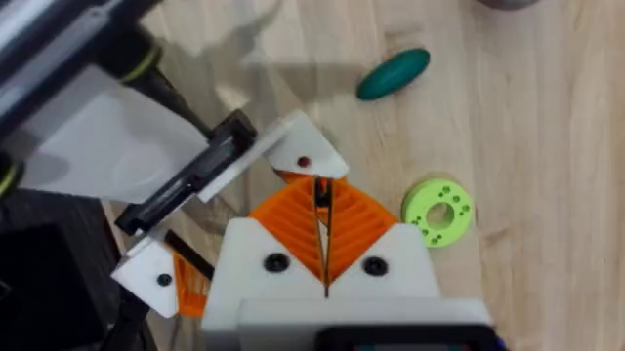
- Please estimate the real-world length of the dark green oblong vegetable, taking its longest visible dimension.
- 9.0 centimetres
- Grasp planning: width of the dark green oblong vegetable?
- 3.5 centimetres
